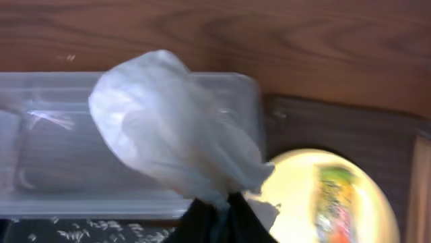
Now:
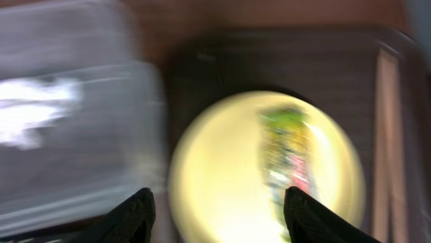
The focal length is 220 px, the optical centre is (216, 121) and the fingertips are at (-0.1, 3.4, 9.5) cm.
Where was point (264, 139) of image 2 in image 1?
[317, 187]
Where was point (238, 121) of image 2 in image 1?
[299, 170]
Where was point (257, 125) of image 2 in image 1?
[313, 176]
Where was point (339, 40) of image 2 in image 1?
[383, 121]
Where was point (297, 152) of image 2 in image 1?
[343, 204]
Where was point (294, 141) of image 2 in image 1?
[341, 194]
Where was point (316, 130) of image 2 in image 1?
[361, 190]
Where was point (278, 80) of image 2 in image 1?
[330, 143]
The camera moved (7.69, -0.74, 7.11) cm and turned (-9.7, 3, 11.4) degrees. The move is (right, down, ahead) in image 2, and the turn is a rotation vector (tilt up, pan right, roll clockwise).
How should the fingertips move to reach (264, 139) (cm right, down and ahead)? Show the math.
Match in image 1: (317, 187)
Lens distortion: small
Without the rotation = (317, 187) rotated by (9.7, -3, -11.4) degrees = (308, 128)
Parallax in x = 308 - 264 = 44 px
Pixels from centre = 308 - 216 = 92 px
Depth = (focal length * move right - pixels from centre * move ahead) / parallax = (220 * 7.69 - 92 * 7.11) / 44 = (1691.8 - 654.12) / 44 = 1037.68 / 44 = 23.6 cm
Right of the camera = (x - centre x) * depth / focal length = (264 - 216) * 23.6 / 220 = 5.1 cm
Down from the camera = (y - centre y) * depth / focal length = (139 - 121) * 23.6 / 220 = 1.9 cm
Offset = (right, down, depth) - fingertips = (5.1, 1.9, 23.6) - (-0.1, 3.4, 9.5) = (5.2, -1.5, 14.1) cm
Would closing now pinch that exact spot? no
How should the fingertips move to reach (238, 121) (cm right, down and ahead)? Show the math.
Match in image 1: (299, 170)
Lens distortion: small
Without the rotation = (299, 170) rotated by (9.7, -3, -11.4) degrees = (289, 116)
Parallax in x = 289 - 238 = 51 px
Pixels from centre = 289 - 216 = 73 px
Depth = (focal length * move right - pixels from centre * move ahead) / parallax = (220 * 7.69 - 73 * 7.11) / 51 = (1691.8 - 519.03) / 51 = 1172.77 / 51 = 23.0 cm
Right of the camera = (x - centre x) * depth / focal length = (238 - 216) * 23.0 / 220 = 2.3 cm
Down from the camera = (y - centre y) * depth / focal length = (121 - 121) * 23.0 / 220 = 0.0 cm
Offset = (right, down, depth) - fingertips = (2.3, 0.0, 23.0) - (-0.1, 3.4, 9.5) = (2.4, -3.4, 13.5) cm
Would closing now pinch that exact spot? no
